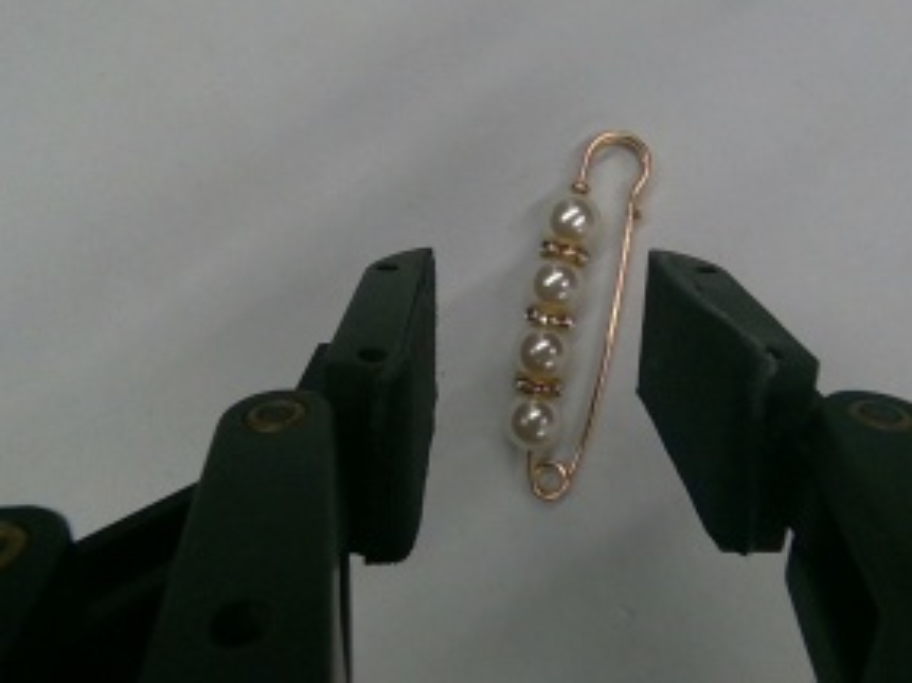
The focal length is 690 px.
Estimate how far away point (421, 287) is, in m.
0.10
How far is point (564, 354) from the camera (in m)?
0.14
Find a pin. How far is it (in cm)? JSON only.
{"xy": [544, 347], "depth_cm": 13.6}
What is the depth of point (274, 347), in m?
0.15
